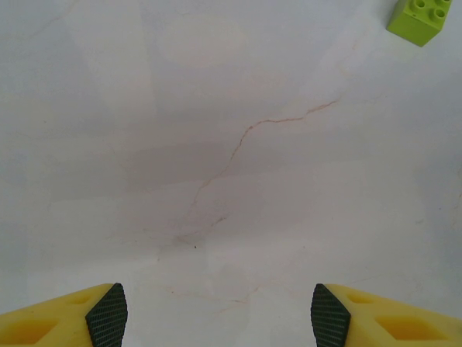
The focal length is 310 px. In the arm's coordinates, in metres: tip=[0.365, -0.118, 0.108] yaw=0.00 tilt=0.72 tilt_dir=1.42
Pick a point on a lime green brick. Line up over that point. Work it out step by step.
Lime green brick: pixel (419, 19)
Where the gripper would land: (200, 283)
Offset right in the image ≈ 0.157 m
Offset up in the image ≈ 0.181 m
Image right, in the arm's axes = (cos(yaw), sin(yaw)) = (cos(0.00), sin(0.00)) = (1.000, 0.000)
Image up, in the arm's axes = (-sin(yaw), cos(yaw)) = (0.000, 1.000)
Move = offset right × image right + offset up × image up = 0.157 × (1.000, 0.000) + 0.181 × (0.000, 1.000) = (0.157, 0.181) m
Target = tip + move = (0.365, -0.118) + (0.157, 0.181) = (0.522, 0.063) m
Length of the move = √(0.157² + 0.181²) = 0.240 m
Lined up already (within 0.02 m)? 0.240 ≥ 0.02, so no
